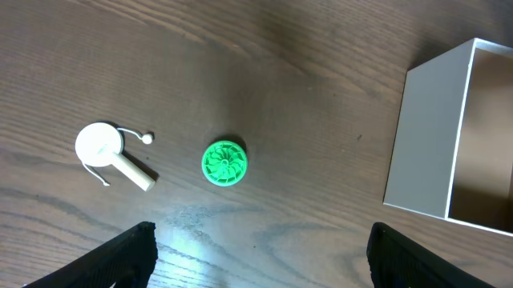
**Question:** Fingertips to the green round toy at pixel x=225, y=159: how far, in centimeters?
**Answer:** Close to 20.5 centimeters.

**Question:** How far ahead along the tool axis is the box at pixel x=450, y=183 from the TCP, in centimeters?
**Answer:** That'd be 13.5 centimeters.

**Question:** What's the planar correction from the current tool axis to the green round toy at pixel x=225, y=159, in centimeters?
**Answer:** Go 3.6 centimeters to the left and 7.4 centimeters down.

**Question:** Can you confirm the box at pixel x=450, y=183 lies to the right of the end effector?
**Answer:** yep

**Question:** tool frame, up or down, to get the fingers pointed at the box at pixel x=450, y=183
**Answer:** For pointing at the box at pixel x=450, y=183, the required vertical shift in the tool frame is down.

